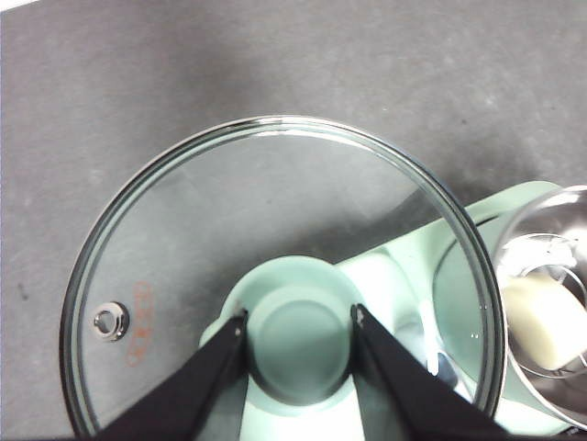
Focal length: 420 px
The estimated distance from the smooth bun seen at (x=543, y=322) to pixel (x=373, y=299) is 11.1 centimeters.
The smooth bun seen at (x=543, y=322) lies at roughly 27.7 centimeters from the camera.
The depth of pixel (x=373, y=299) is 30.5 centimeters.
Measured from the camera, pixel (x=319, y=19) is 45.2 centimeters away.
Between pixel (x=188, y=328) and pixel (x=410, y=378), the greater distance from the camera belongs to pixel (x=188, y=328).
